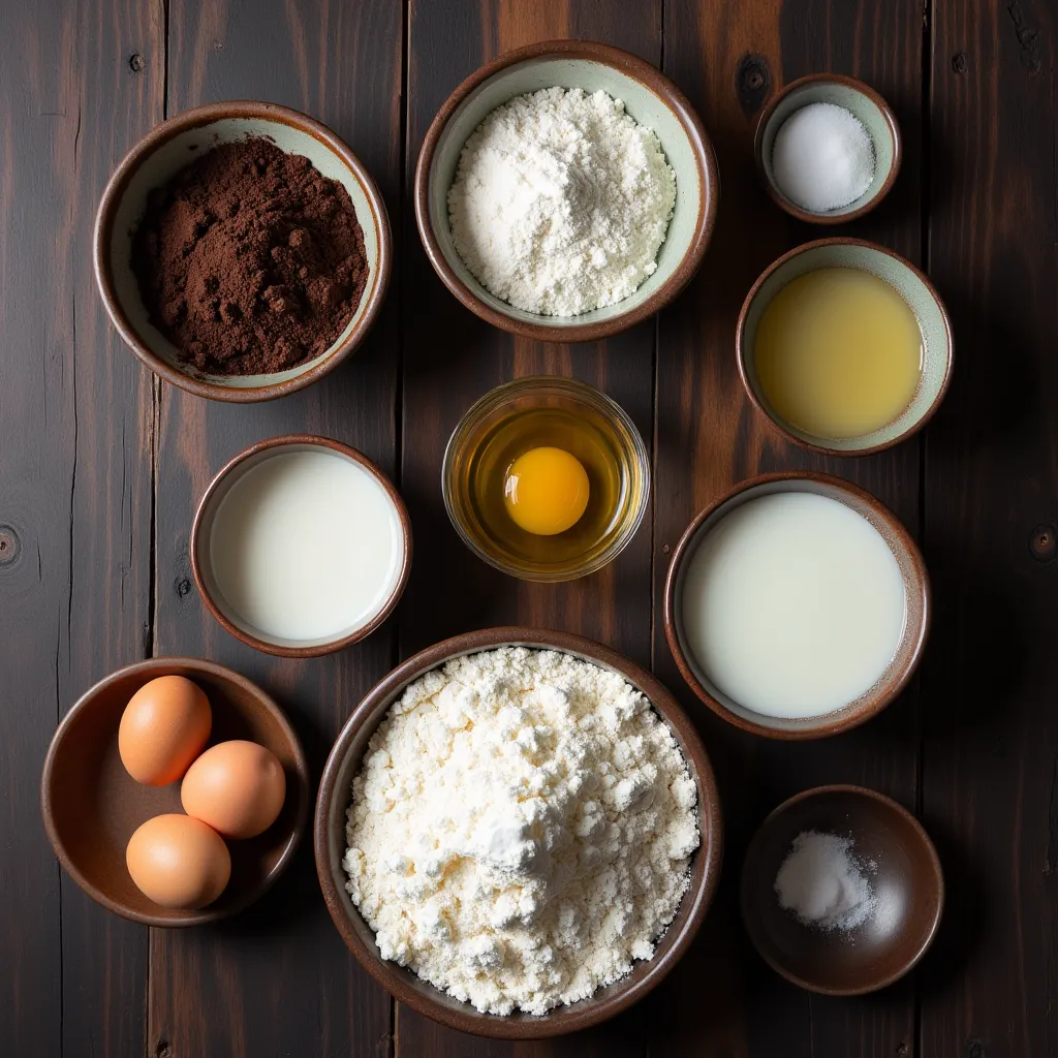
Q1. Determine whether the pale green glazed bowl at <642, 105> is located at a distance greater than 38 cm from the camera. (Y/N)
A1. Y

Q2. how far away is the bowl of cocoa powder at <243, 250> from the camera in this shot
Give it in centimeters.
A2. The camera's distance to the bowl of cocoa powder at <243, 250> comes out to 70.0 cm.

Q3. What's the range from the camera to the brown rimmed bowl at <423, 989>? Give it in centimeters.
A3. The distance between the lens and the brown rimmed bowl at <423, 989> is 69.1 cm.

Q4. I want to know how far the bowl of milk at <796, 607> is from the camera. Give it in centimeters.
A4. In camera coordinates, the bowl of milk at <796, 607> has a depth of 73.2 cm.

Q5. Find the depth of the bowl of yellow liquid at <844, 347>. Give it in centimeters.
A5. In this image, the depth of the bowl of yellow liquid at <844, 347> is roughly 74.2 cm.

Q6. How far from the camera would you say the surface at <193, 336> is? Give it in centimeters.
A6. Measured from the camera, the surface at <193, 336> is 71.7 cm away.

